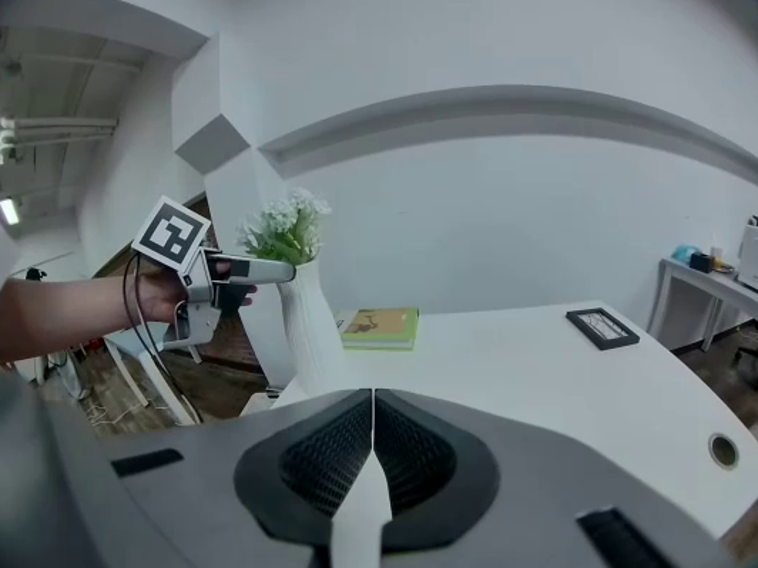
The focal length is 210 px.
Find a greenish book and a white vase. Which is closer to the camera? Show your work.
Greenish book: pixel (389, 330), depth ≈ 50.1 cm
White vase: pixel (311, 328), depth ≈ 33.1 cm
Comparison: 33.1 < 50.1
Closer: white vase
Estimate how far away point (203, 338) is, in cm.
20.1
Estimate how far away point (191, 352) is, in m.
1.767
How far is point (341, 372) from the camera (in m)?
0.373
